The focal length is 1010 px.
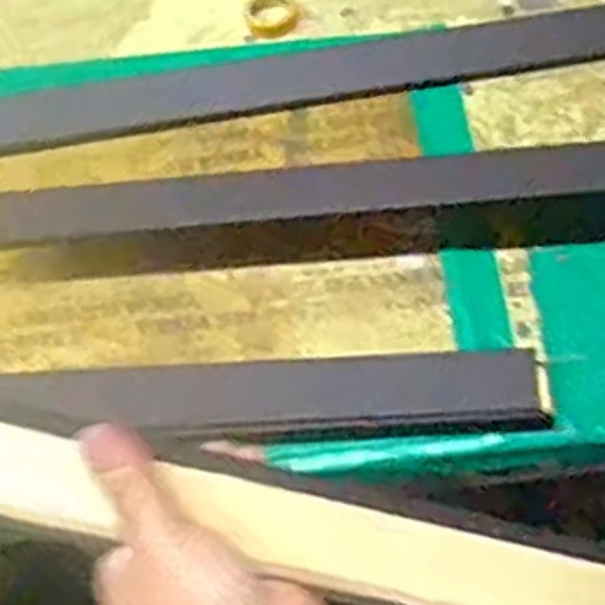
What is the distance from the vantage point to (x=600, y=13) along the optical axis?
95.1cm

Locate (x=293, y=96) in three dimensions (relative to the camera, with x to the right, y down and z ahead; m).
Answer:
(-0.009, -0.196, 0.952)

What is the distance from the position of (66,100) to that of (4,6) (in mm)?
172

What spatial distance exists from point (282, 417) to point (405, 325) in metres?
0.129

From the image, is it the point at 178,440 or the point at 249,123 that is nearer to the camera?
the point at 178,440

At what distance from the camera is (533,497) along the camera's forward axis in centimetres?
76.8

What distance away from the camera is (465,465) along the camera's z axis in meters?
0.767

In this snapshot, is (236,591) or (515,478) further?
(515,478)

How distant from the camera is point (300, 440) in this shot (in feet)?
2.524

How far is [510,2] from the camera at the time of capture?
0.995 metres

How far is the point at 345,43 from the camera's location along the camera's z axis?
95.4 centimetres

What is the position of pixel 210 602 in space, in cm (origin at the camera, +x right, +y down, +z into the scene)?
(-4.0, 13.1, 46.1)

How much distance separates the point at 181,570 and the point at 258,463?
0.994ft

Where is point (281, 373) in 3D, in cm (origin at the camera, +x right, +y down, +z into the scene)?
(-1.6, 5.3, 77.2)

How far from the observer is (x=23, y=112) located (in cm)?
96.8

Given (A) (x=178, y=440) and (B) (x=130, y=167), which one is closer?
(A) (x=178, y=440)

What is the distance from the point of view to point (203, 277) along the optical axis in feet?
2.844

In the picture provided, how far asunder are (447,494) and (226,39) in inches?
20.18

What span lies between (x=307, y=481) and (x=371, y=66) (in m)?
0.406

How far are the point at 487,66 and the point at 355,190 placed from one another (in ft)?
0.771

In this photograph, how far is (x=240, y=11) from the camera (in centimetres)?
101.8

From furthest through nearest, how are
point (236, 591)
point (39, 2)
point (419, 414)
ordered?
point (39, 2) → point (419, 414) → point (236, 591)

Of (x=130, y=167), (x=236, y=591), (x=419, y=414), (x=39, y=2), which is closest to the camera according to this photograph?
(x=236, y=591)
